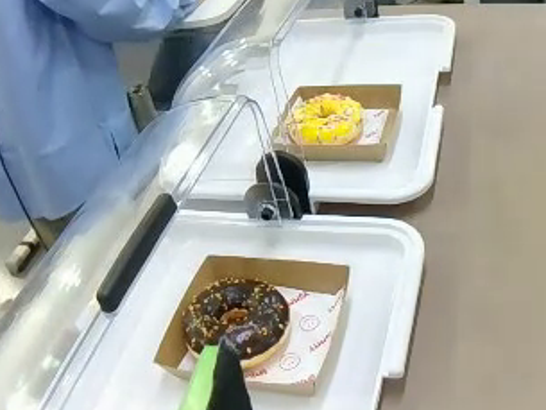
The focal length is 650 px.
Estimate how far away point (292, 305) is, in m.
0.568
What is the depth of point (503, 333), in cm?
52.6
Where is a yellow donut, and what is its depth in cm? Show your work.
Location: (330, 120)
Edges: (287, 119), (362, 119)
Size in the image = 362 - 287 = 75 px
Physical size: about 9.1 cm
Distance = focal length * physical size / size in the image = 650 * 9.1 / 75 = 78.9 cm
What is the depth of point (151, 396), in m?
0.504
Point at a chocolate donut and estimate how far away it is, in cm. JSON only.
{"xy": [242, 312], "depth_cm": 54.2}
